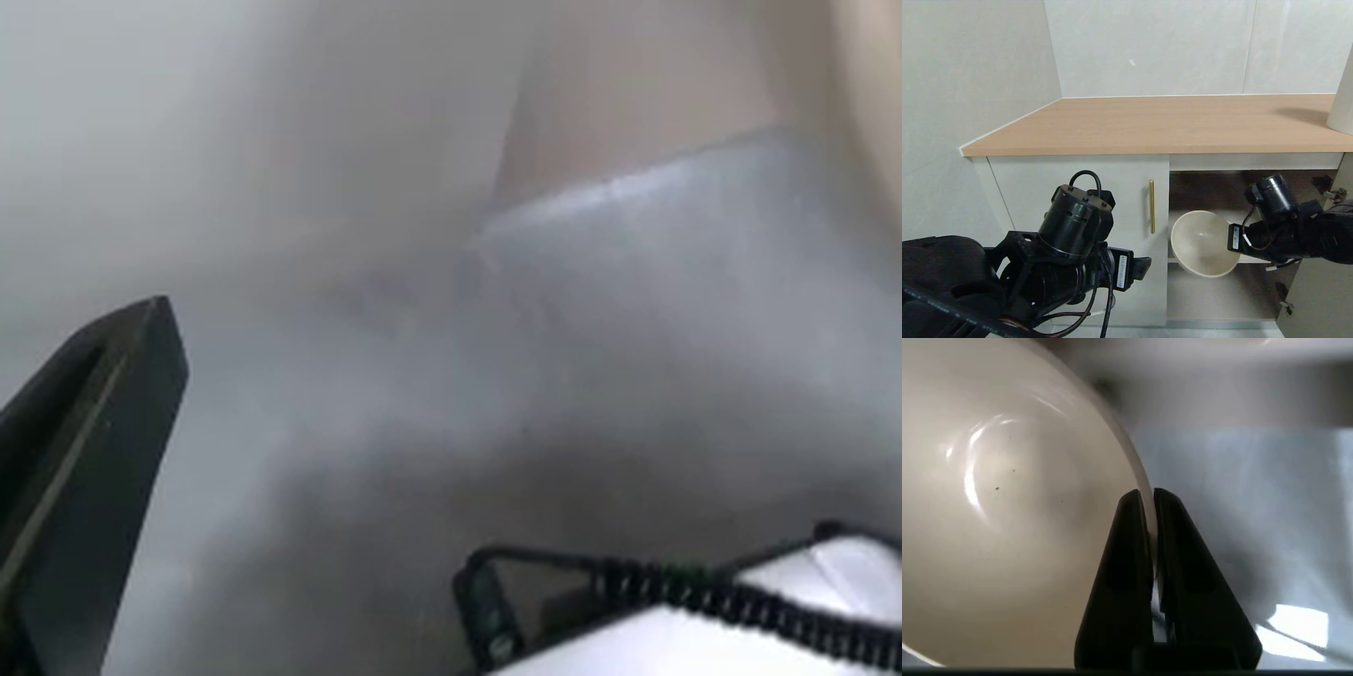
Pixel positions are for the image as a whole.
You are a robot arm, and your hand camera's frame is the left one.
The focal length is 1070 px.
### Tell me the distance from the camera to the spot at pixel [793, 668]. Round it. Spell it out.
forty-nine centimetres

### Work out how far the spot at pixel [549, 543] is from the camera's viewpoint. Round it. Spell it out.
seventy-four centimetres

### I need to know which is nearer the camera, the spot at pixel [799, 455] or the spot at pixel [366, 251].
the spot at pixel [366, 251]

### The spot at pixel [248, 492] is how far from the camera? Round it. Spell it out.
seventy-four centimetres

